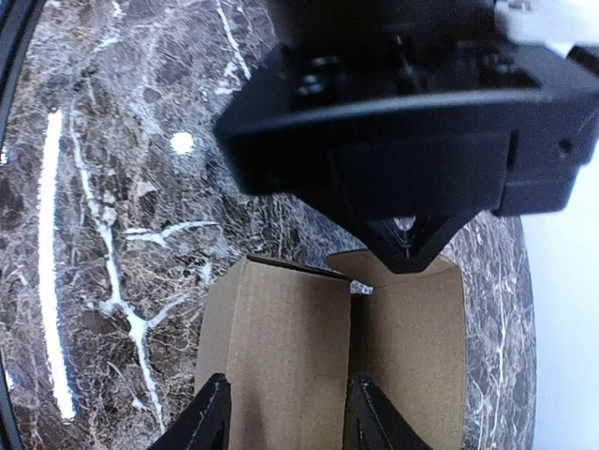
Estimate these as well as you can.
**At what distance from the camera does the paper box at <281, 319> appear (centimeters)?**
14.1 centimetres

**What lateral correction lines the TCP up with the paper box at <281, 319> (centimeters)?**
Left by 0.5 centimetres

